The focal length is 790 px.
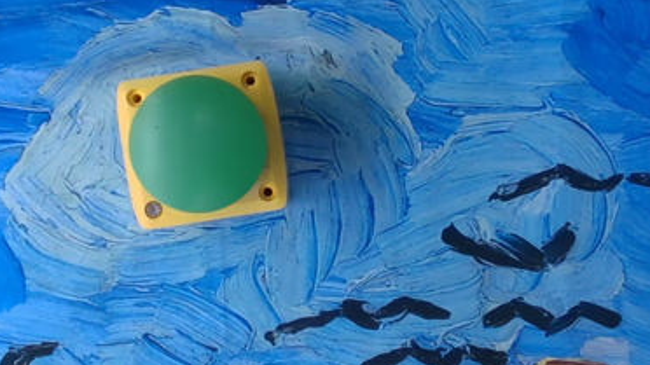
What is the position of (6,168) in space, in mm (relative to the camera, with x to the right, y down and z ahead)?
(-171, -8, 418)

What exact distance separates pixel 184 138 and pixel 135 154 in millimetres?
23

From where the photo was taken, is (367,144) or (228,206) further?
(367,144)

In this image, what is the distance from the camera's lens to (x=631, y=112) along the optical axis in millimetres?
435

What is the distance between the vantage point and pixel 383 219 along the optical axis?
428mm

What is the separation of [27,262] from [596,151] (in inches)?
12.30

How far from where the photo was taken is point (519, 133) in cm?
43.2

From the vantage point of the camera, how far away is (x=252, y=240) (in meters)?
0.42

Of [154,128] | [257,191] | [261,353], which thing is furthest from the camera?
[261,353]

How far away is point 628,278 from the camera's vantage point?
1.421 ft

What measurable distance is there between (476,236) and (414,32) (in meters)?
0.12

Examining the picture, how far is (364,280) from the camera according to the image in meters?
0.43

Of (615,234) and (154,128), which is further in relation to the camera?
(615,234)

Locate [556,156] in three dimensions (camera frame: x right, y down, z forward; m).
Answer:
(0.125, -0.014, 0.433)

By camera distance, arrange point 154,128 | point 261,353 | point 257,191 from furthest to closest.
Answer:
1. point 261,353
2. point 257,191
3. point 154,128

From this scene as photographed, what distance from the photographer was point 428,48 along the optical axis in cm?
43.1

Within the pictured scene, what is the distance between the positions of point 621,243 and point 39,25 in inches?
13.16

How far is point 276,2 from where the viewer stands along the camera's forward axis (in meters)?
0.43

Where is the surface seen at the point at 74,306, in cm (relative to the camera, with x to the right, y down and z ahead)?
(-13.5, 6.7, 41.8)

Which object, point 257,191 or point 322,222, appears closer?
point 257,191

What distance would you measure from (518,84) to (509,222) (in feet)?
0.24

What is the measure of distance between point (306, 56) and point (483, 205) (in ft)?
0.41

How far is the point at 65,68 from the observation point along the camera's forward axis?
0.42 m
